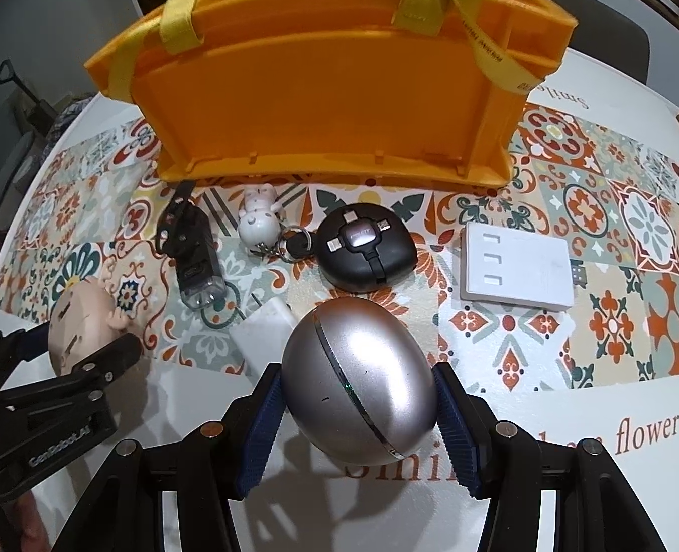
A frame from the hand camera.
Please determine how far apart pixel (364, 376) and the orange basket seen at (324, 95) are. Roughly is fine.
16 cm
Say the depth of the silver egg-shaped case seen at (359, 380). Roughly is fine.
9 cm
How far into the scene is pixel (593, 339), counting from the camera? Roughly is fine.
15 cm
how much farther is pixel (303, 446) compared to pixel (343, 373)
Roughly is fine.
6 cm
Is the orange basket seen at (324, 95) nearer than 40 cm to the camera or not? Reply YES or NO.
YES
